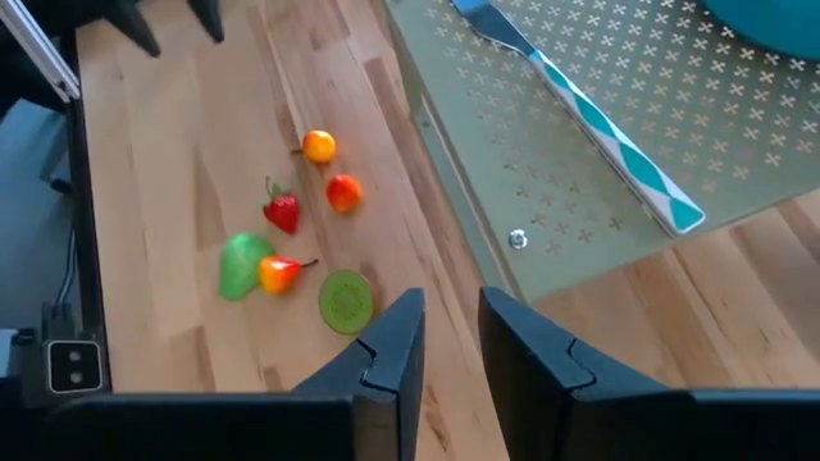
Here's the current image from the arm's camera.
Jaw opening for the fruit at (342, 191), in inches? Looks like 1.2 inches.
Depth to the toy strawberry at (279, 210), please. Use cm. 36.4 centimetres from the camera.
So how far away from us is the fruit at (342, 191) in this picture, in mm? 363 millimetres or so.
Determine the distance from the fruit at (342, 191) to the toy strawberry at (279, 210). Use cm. Around 5.8 centimetres, point to point.
